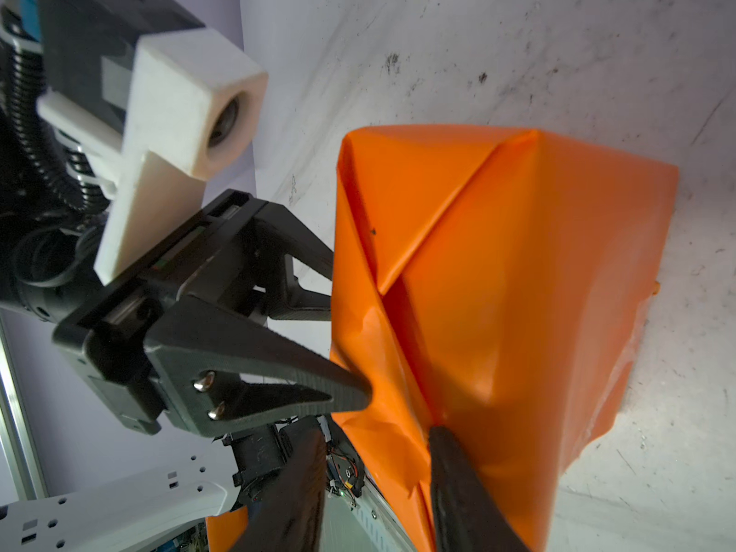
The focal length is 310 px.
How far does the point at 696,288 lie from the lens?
0.455ft

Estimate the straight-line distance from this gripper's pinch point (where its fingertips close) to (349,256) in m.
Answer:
0.06

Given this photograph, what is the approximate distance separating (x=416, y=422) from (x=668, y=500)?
0.539ft

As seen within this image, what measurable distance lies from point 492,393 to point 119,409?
0.460ft

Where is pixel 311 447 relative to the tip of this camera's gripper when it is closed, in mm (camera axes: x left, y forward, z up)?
(16, -11, 5)

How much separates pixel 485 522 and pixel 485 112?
0.22 meters

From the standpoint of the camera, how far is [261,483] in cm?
39.6

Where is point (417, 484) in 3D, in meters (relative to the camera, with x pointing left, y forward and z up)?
(-0.017, 0.109, -0.068)

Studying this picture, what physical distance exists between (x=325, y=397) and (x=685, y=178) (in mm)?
183

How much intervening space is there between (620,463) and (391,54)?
319 mm

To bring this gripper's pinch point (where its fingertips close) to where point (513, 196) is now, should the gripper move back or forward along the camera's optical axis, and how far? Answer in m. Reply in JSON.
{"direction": "back", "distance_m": 0.022}

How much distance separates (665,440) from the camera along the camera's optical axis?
6.16 inches

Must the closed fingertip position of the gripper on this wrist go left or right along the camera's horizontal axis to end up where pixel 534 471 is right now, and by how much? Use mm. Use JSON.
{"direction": "right", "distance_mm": 45}

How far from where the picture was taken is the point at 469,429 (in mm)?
88

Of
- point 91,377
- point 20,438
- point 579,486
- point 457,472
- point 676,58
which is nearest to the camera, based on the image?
point 457,472

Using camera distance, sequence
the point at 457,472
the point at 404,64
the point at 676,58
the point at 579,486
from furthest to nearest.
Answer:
the point at 404,64
the point at 579,486
the point at 676,58
the point at 457,472

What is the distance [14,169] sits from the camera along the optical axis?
0.12 metres

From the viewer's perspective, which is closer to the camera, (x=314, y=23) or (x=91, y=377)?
(x=91, y=377)

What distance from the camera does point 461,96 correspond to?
0.22 metres

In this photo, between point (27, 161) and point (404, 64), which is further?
point (404, 64)

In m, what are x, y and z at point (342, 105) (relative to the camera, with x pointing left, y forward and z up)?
(0.027, 0.335, 0.175)

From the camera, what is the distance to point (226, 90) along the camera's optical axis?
82 millimetres

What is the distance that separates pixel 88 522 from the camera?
294mm

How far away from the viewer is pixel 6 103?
10.8cm

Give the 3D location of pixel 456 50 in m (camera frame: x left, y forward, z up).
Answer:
(-0.063, 0.216, 0.151)

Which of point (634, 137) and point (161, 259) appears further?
point (634, 137)

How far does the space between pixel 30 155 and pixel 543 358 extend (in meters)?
0.19
